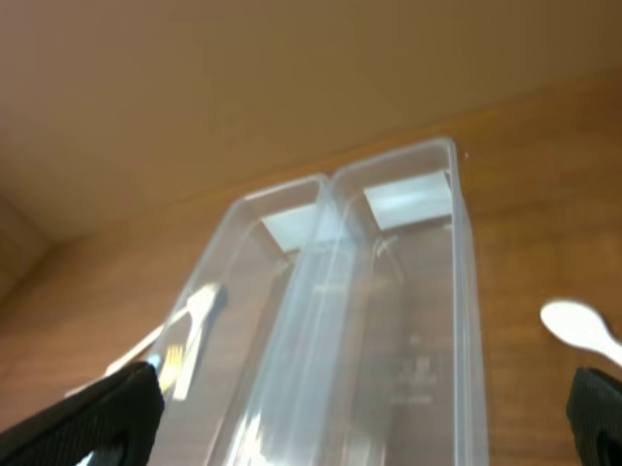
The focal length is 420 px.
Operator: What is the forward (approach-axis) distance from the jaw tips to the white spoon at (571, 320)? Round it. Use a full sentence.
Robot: Ignoring sideways offset, the white spoon at (571, 320) is ahead of the fingertips along the tool axis by 20 centimeters.
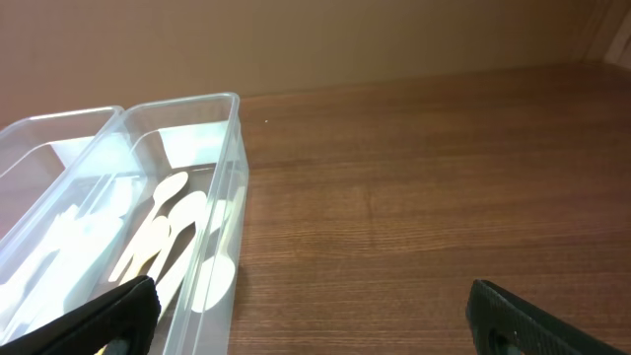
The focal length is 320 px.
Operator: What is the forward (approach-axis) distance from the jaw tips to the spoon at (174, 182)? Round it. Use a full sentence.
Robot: Ignoring sideways offset, the spoon at (174, 182) is ahead of the fingertips along the tool axis by 28 centimeters.
